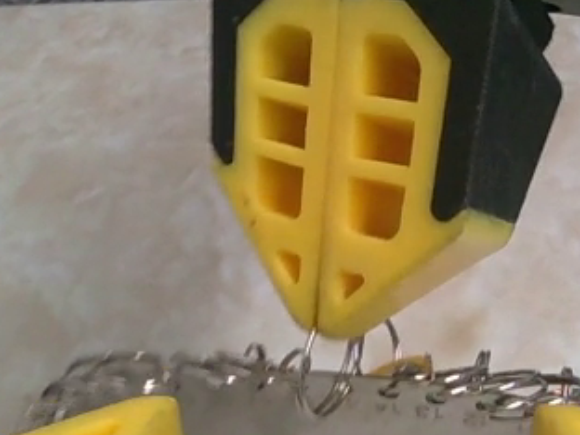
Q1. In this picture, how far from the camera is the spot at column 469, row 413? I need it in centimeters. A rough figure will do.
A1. approximately 15 centimeters

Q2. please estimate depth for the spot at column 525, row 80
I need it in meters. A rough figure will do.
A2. approximately 0.12 meters

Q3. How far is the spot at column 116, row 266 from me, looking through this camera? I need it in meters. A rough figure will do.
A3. approximately 0.43 meters

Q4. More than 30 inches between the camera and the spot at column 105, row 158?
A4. no

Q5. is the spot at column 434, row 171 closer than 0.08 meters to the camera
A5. no

